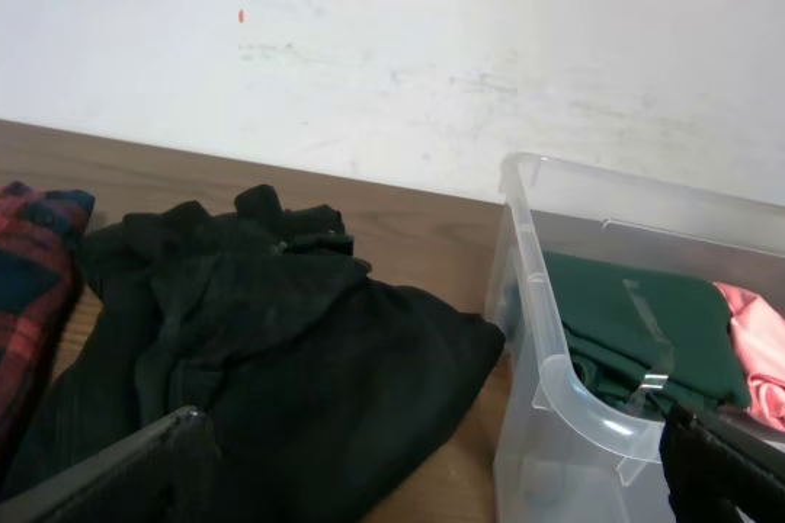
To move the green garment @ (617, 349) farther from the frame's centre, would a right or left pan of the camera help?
left
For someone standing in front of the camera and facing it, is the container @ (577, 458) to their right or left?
left
